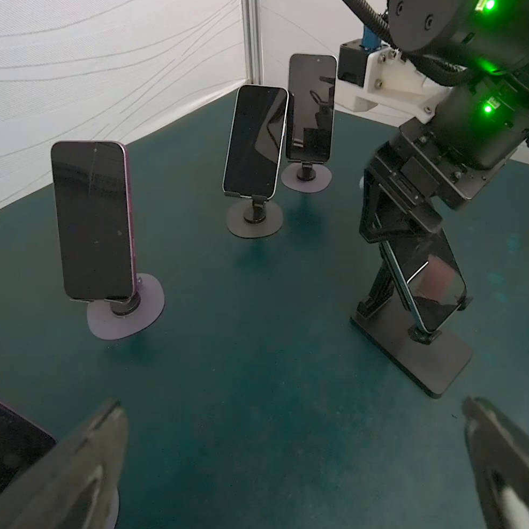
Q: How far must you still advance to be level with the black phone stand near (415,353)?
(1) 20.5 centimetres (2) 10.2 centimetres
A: 1
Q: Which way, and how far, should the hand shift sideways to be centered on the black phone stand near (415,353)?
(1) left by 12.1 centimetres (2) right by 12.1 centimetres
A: 2
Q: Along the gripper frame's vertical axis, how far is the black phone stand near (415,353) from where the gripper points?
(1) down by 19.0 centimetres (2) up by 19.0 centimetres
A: 1
